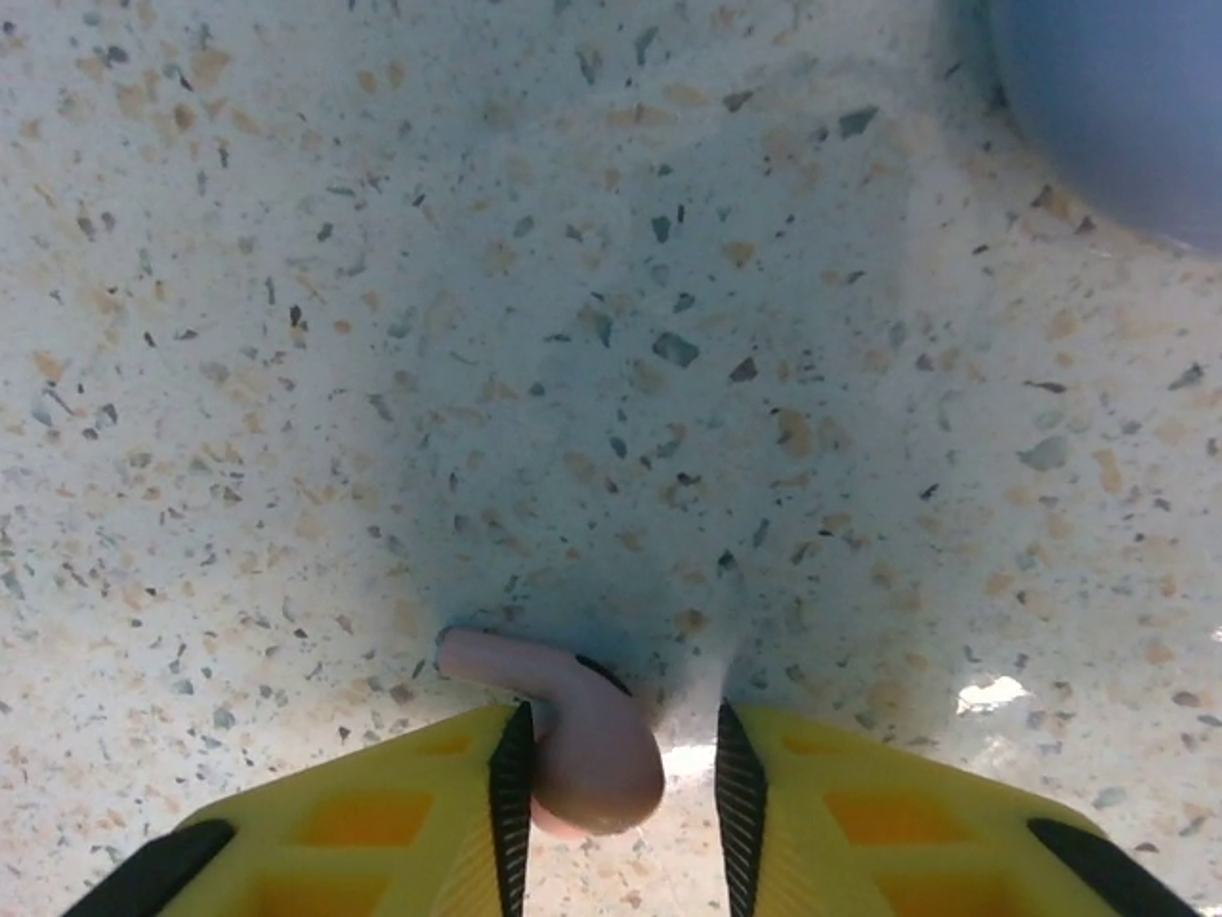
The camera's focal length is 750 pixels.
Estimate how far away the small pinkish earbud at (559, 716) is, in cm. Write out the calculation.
Real size ≈ 2.7 cm
Endpoints: (510, 637), (630, 828)
Apparent size = √((630 − 510)² + (828 − 637)²) = 226 px
Distance = focal length × real size / apparent size = 750 × 2.7 / 226 = 9.0 cm
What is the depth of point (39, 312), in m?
0.094
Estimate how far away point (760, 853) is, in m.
0.068
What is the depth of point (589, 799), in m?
0.087
